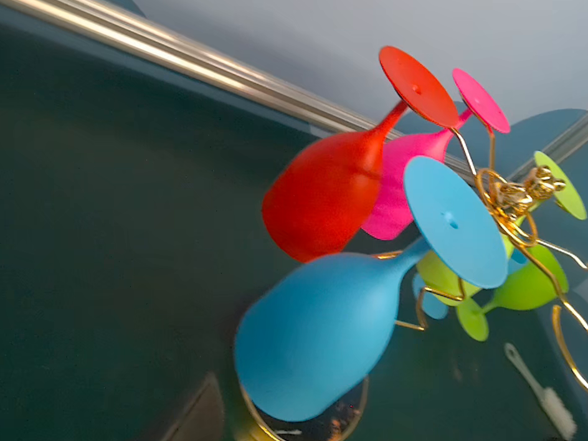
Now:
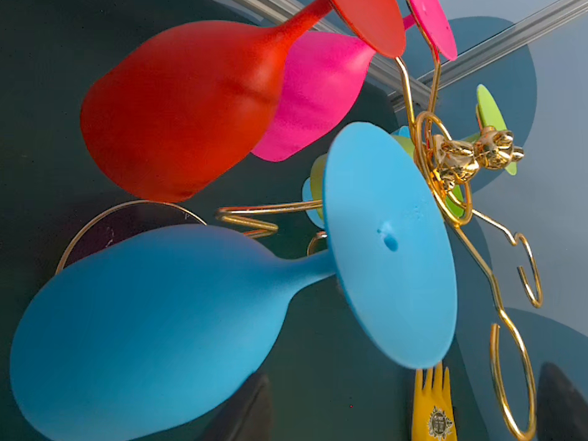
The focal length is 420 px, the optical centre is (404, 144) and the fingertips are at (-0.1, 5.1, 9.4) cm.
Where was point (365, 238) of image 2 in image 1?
[436, 220]
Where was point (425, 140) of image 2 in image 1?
[487, 188]
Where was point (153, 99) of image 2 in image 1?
[304, 189]
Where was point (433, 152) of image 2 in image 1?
[495, 195]
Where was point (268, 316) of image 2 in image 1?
[385, 295]
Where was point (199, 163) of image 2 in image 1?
[334, 227]
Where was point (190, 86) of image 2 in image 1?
[325, 176]
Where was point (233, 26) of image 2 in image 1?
[348, 133]
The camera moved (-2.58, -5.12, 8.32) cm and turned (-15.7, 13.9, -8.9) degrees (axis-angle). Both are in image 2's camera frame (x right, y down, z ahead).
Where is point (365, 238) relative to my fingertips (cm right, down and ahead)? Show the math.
In image 1: (436, 220)
Lens distortion: small
Corrected for the turn = (436, 220) rotated by (15.7, -13.9, 8.9) degrees = (330, 100)
Disparity in y = 100 − 238 = -138 px
Pixels from centre = 100 − 144 = -44 px
Depth = (focal length × move down − pixels from centre × move ahead) ÷ disparity = (420 × (-5.12) − (-44) × 8.32) ÷ (-138) = (-2150.4 − (-366.08)) ÷ (-138) = -1784.32 ÷ (-138) = 12.9 cm
Right of the camera ≈ -1.2 cm
Down from the camera ≈ 2.7 cm
Offset = (right, down, depth) − fingertips = (-1.2, 2.7, 12.9) − (-0.1, 5.1, 9.4) = (-1.1, -2.4, 3.5) cm
Between the fingers? no
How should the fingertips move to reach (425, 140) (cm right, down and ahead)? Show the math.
In image 1: (487, 188)
Lens distortion: small
Corrected for the turn = (487, 188) rotated by (15.7, -13.9, 8.9) degrees = (385, 77)
Disparity in y = 77 − 140 = -63 px
Pixels from centre = 77 − 144 = -67 px
Depth = (focal length × move down − pixels from centre × move ahead) ÷ disparity = (420 × (-5.12) − (-67) × 8.32) ÷ (-63) = (-2150.4 − (-557.44)) ÷ (-63) = -1592.96 ÷ (-63) = 25.3 cm
Right of the camera = (x − centre x) × depth ÷ focal length = (425 − 404) × 25.3 ÷ 420 = 1.3 cm
Down from the camera = (y − centre y) × depth ÷ focal length = (140 − 144) × 25.3 ÷ 420 = -0.2 cm
Offset = (right, down, depth) − fingertips = (1.3, -0.2, 25.3) − (-0.1, 5.1, 9.4) = (1.4, -5.3, 15.9) cm
Between the fingers? no
